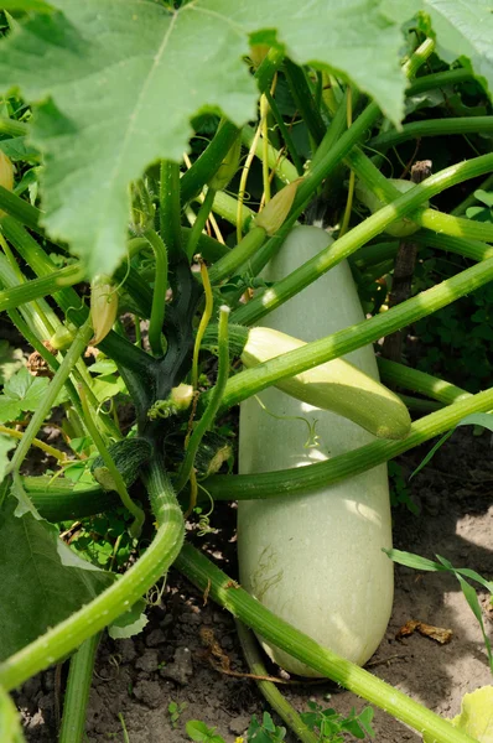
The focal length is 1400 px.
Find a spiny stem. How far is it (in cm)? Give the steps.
Pixel: (211, 401)
Endpoints: (178, 490), (228, 307)
Span in the image = sqrt((228 - 178)^2 + (490 - 307)^2) = 190 px
Real span ≈ 14.0 cm
Distance from the camera = focal length * real span / span in the image = 1400 * 14.0 / 190 = 103.2 cm
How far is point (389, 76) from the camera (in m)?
0.804
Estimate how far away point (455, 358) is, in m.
1.406
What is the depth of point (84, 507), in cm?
110.0
